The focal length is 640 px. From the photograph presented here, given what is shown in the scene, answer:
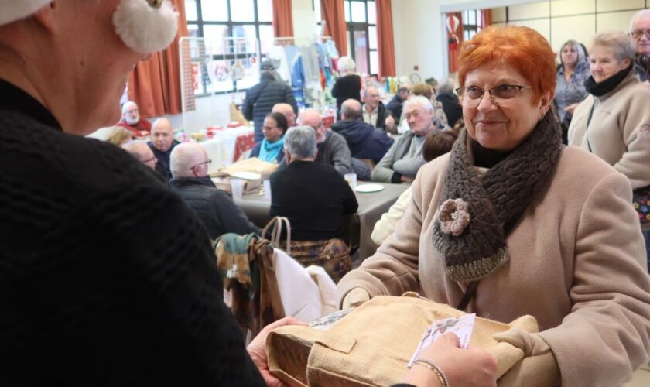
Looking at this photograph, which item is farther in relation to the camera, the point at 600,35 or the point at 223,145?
the point at 223,145

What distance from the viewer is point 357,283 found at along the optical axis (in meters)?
1.66

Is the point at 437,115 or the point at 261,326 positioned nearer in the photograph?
the point at 261,326

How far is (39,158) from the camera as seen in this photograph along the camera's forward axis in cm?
49

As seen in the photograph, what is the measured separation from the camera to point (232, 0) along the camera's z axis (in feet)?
34.9

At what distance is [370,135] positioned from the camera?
593cm

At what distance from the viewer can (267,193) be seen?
457cm

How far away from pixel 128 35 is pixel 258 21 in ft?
36.0

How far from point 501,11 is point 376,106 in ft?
41.2

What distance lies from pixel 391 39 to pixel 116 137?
11.4m

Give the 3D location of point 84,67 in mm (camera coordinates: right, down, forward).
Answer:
(-245, -128, 648)

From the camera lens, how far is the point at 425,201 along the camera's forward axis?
5.74 feet

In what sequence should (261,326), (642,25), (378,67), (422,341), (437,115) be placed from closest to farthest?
(422,341) → (261,326) → (642,25) → (437,115) → (378,67)

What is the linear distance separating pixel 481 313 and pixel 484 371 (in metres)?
0.52

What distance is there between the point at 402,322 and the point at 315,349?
0.22 meters

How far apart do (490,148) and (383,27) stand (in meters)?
13.9

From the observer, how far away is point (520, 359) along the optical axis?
127cm

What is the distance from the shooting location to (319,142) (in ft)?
18.0

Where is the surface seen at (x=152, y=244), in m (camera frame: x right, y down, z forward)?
(-0.14, 0.04, 0.50)

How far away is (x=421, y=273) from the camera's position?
1.72 metres

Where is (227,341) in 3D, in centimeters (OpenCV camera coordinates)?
(-8, 13, 55)

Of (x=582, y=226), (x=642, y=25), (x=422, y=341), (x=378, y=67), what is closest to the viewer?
(x=422, y=341)

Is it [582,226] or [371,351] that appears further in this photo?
[582,226]
